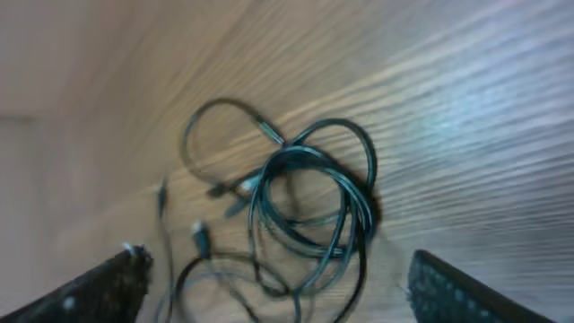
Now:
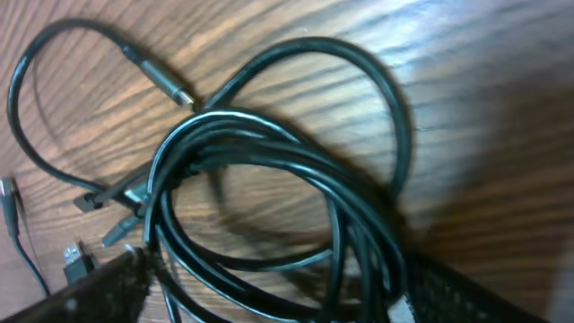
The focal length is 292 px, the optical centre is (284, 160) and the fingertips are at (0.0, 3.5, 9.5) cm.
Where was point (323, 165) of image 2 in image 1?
[336, 170]
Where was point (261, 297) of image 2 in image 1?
[302, 236]
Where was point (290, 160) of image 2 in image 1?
[324, 166]
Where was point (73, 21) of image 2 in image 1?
[224, 100]
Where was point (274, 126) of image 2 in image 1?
[320, 154]
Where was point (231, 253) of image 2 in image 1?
[292, 219]
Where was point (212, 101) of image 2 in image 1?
[292, 142]
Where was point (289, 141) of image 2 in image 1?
[324, 161]
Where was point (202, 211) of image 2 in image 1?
[280, 198]
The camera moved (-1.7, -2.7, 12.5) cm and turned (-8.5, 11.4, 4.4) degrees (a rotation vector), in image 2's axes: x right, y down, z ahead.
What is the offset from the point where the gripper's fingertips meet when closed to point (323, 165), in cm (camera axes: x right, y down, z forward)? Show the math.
Same point in image 1: (336, 170)
Lens distortion: small
Without the rotation = (336, 170) rotated by (8.5, -11.4, -4.4) degrees = (276, 125)
Shift in x = 276 - 323 = -47 px
Pixels from centre = 276 - 284 = -8 px
Depth = (focal length × move right - pixels from centre × move ahead) / shift = (292 × (-1.7) - (-8) × 12.5) / (-47) = (-496.4 - (-100)) / (-47) = -396.4 / (-47) = 8.4 cm
Right of the camera = (x - centre x) × depth / focal length = (323 - 284) × 8.4 / 292 = 1.1 cm
Down from the camera = (y - centre y) × depth / focal length = (165 - 160) × 8.4 / 292 = 0.1 cm
Offset = (right, down, depth) - fingertips = (1.1, 0.1, 8.4) - (0.0, 3.5, 9.5) = (1.1, -3.4, -1.1) cm
Would the fingertips close on that exact spot? no
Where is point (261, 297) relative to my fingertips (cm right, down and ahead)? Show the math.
Same point in image 1: (302, 236)
Lens distortion: small
Without the rotation = (302, 236) rotated by (8.5, -11.4, -4.4) degrees = (248, 192)
Shift in y = 192 - 297 = -105 px
Pixels from centre = 192 - 160 = 32 px
Depth = (focal length × move down - pixels from centre × move ahead) / shift = (292 × (-2.7) - 32 × 12.5) / (-105) = (-788.4 - 400) / (-105) = -1188.4 / (-105) = 11.3 cm
Right of the camera = (x - centre x) × depth / focal length = (261 - 284) × 11.3 / 292 = -0.9 cm
Down from the camera = (y - centre y) × depth / focal length = (297 - 160) × 11.3 / 292 = 5.3 cm
Offset = (right, down, depth) - fingertips = (-0.9, 5.3, 11.3) - (0.0, 3.5, 9.5) = (-0.9, 1.8, 1.8) cm
Would the fingertips close on that exact spot? no
